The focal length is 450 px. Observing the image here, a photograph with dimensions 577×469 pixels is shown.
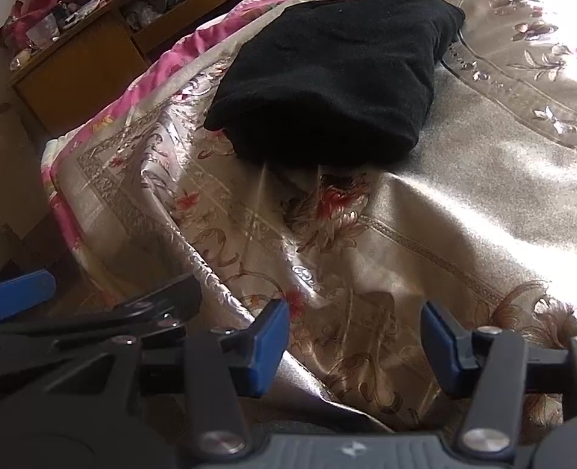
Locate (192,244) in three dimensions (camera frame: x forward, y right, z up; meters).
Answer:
(0.378, -0.082, -0.009)

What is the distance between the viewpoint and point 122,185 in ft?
1.708

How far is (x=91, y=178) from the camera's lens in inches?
22.51

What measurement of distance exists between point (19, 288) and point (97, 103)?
110.1 centimetres

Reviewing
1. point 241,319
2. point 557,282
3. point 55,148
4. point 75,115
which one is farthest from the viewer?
point 75,115

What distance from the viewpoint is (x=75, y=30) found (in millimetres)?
1047

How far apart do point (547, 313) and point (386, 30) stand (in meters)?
0.309

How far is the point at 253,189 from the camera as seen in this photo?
397 mm

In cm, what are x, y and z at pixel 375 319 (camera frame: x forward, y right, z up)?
(25.3, 4.9, -5.0)

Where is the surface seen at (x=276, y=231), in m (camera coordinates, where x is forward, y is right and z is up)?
(0.336, -0.009, 0.002)

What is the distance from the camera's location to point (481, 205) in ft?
0.854

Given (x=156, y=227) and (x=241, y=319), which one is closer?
(x=241, y=319)

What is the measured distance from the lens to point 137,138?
2.037 feet

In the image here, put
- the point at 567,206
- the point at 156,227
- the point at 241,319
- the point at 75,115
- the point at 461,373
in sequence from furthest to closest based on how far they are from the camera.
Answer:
1. the point at 75,115
2. the point at 156,227
3. the point at 241,319
4. the point at 567,206
5. the point at 461,373

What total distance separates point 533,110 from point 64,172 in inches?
24.33

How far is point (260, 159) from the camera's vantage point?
16.57 inches

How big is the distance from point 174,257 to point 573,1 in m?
0.473

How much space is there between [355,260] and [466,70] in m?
0.216

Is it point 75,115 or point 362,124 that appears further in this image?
point 75,115

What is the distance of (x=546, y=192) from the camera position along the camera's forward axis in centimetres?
23.8

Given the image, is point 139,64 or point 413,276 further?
point 139,64

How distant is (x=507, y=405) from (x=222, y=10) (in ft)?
4.549

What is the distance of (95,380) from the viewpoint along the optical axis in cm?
8.2
